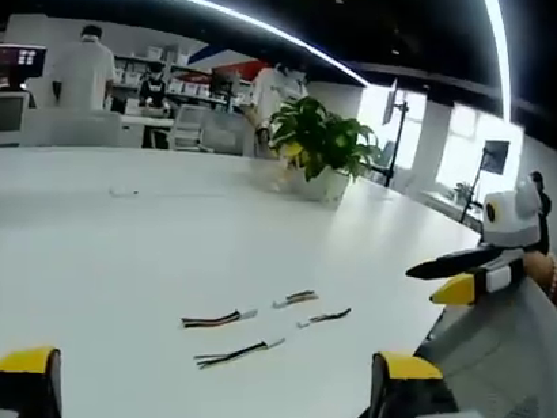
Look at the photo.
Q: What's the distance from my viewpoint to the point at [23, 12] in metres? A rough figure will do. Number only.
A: 2.5
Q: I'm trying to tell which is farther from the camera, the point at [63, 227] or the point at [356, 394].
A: point at [63, 227]
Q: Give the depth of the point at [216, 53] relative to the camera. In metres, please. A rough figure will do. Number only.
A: 5.0
